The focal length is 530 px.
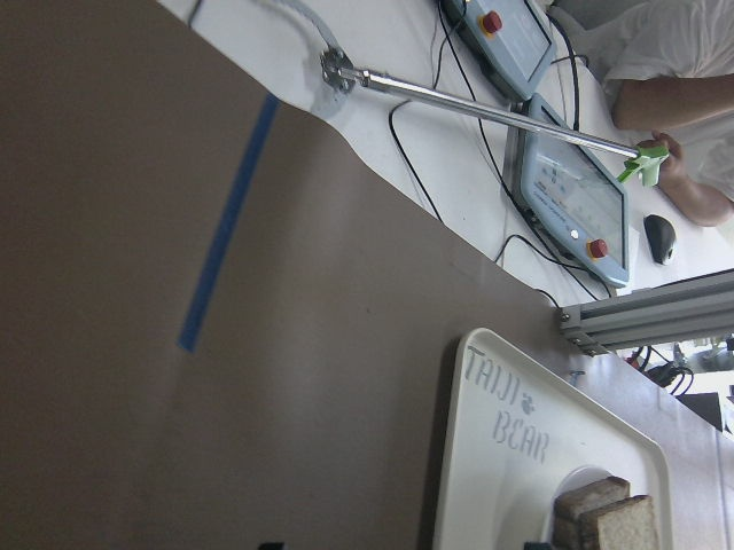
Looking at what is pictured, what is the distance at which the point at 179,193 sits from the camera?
0.31 meters

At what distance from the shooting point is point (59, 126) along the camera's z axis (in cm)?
27.8

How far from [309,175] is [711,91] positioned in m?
0.96

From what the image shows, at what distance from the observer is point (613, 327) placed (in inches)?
20.80

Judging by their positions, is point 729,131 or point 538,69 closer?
point 538,69

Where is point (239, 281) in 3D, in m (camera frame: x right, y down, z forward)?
(-0.079, 0.002, 0.327)

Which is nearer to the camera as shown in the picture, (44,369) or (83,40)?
(44,369)

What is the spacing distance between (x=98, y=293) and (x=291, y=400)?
128 mm

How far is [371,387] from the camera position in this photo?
377 mm

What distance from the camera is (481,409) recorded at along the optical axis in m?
0.45

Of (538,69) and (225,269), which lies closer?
(225,269)

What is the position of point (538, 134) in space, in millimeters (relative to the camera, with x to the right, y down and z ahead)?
(260, -218, 810)

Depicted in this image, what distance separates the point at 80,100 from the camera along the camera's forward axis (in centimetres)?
28.8

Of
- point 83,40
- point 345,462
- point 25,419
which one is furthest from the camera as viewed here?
point 345,462

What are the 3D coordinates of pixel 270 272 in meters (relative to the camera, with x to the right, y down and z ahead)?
(-0.063, -0.004, 0.343)

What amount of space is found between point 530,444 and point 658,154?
2.235ft

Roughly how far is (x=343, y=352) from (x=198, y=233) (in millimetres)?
125

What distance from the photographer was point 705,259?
1322 millimetres

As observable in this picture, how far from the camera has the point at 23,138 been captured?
0.871 feet

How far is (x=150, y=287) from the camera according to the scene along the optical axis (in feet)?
0.95

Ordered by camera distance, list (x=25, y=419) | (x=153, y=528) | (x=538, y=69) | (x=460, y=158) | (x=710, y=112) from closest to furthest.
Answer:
(x=25, y=419)
(x=153, y=528)
(x=460, y=158)
(x=538, y=69)
(x=710, y=112)

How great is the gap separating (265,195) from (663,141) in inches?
39.93

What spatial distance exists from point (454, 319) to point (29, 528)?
0.32 meters
